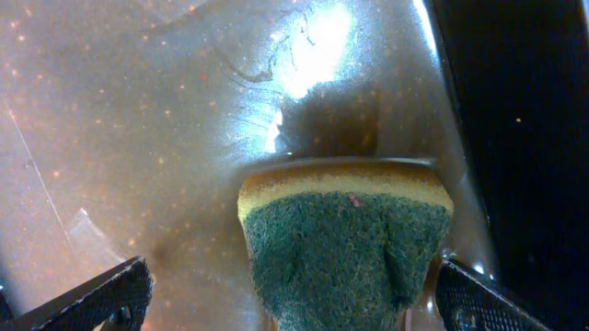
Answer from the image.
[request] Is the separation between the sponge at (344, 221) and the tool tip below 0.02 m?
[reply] Nope.
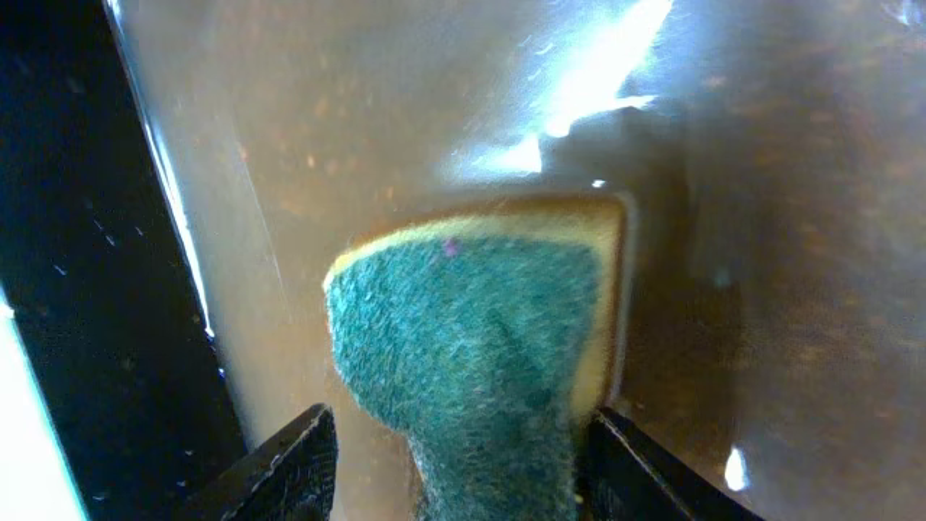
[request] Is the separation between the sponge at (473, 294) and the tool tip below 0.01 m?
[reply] Nope.
